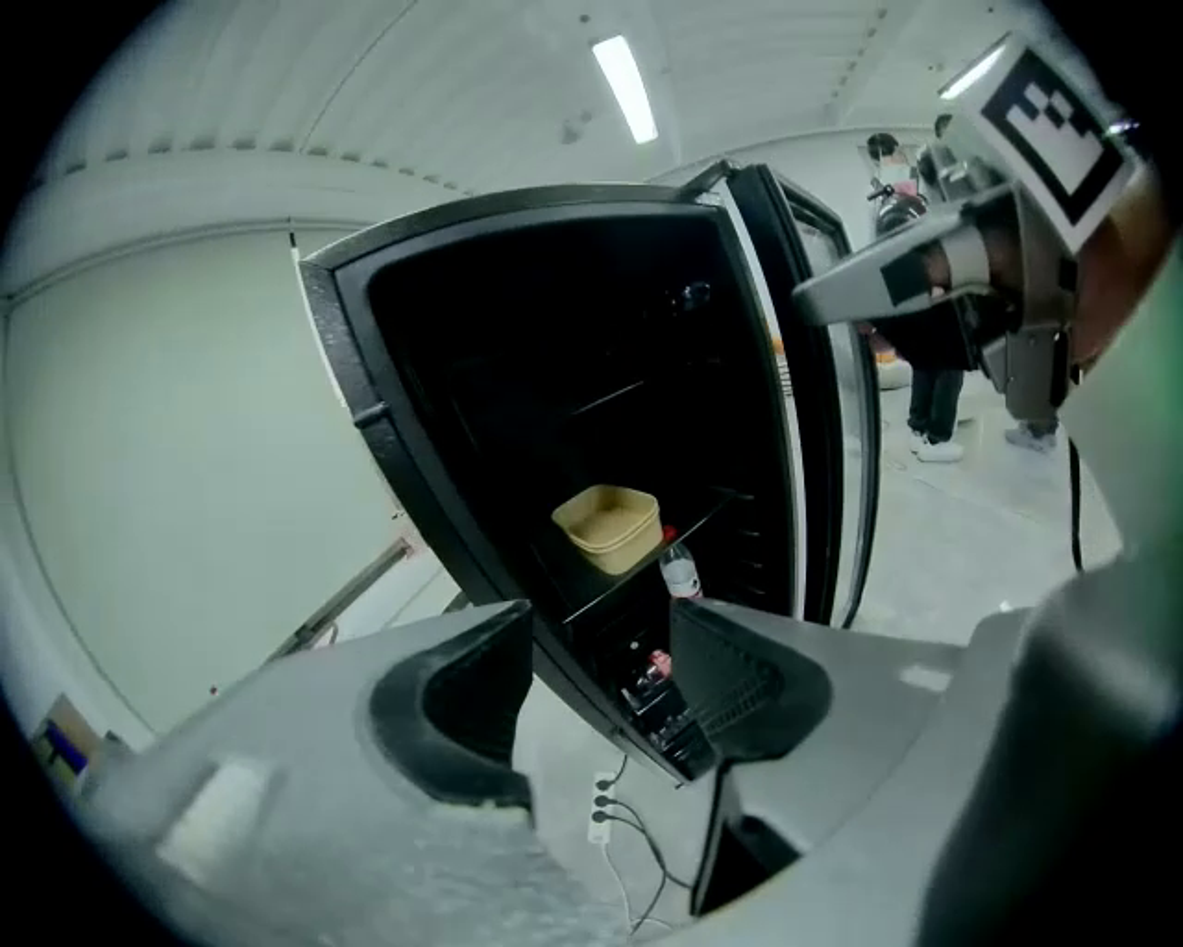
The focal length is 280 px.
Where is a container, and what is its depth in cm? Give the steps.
Position in the image: (607, 528)
Edge pixels: (579, 551), (648, 494)
Size in pixels = sqrt((648 - 579)^2 + (551 - 494)^2) = 89 px
True size: about 13.0 cm
Depth = focal length * true size / size in pixels = 280 * 13.0 / 89 = 40.9 cm
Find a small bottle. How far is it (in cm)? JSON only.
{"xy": [681, 568], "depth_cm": 48.6}
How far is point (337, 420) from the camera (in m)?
1.22
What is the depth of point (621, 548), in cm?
34.6
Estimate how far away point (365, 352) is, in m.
0.12
